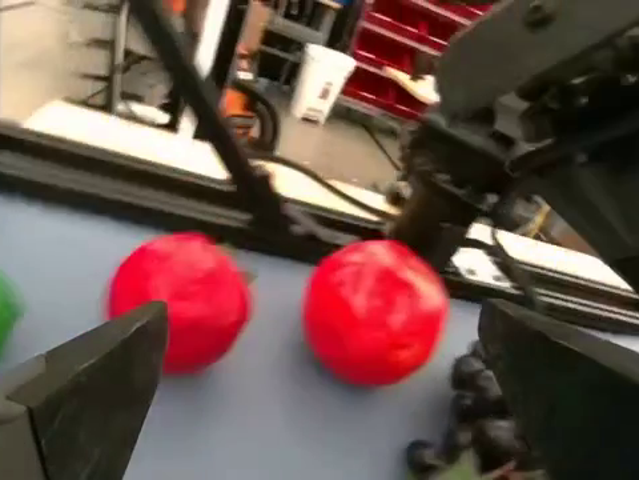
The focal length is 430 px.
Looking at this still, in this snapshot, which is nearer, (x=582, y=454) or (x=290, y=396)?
(x=582, y=454)

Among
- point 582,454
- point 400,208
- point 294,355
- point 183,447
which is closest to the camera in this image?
point 582,454

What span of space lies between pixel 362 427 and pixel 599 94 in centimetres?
16.9

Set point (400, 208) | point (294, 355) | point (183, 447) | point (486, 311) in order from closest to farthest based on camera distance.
point (486, 311) < point (183, 447) < point (294, 355) < point (400, 208)

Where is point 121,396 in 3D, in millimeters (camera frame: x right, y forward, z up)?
(-38, 79, -30)

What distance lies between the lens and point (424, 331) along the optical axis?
200 millimetres

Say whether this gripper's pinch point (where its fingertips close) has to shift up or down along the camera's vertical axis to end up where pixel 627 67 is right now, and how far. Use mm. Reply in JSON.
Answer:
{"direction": "up", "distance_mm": 65}

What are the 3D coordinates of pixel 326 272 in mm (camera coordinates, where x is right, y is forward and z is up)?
(3, 214, -16)

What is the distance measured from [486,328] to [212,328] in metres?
0.107

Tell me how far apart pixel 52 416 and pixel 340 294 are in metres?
0.150

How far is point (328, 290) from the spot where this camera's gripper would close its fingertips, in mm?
96

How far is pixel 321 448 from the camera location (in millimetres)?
195

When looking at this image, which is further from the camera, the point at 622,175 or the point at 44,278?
the point at 44,278

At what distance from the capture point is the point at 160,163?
30.4cm

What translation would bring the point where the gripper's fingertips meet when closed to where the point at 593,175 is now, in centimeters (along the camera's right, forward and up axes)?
(8.1, 2.7, 3.9)

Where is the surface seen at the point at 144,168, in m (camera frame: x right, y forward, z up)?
(-0.122, 0.292, 0.050)

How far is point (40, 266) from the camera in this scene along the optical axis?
8.40 inches

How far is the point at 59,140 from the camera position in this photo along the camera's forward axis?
279mm

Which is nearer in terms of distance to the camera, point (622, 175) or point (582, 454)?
point (582, 454)

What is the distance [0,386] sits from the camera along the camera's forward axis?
0.059 metres

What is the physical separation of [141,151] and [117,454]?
271 millimetres

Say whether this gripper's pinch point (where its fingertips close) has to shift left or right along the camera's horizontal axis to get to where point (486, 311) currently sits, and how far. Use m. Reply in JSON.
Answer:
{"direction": "right", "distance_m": 0.040}

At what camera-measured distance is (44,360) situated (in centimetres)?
6.8

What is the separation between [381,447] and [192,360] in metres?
0.102

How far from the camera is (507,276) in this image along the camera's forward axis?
0.385 metres

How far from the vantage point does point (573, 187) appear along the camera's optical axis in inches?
5.65

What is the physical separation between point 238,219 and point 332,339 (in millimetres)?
135
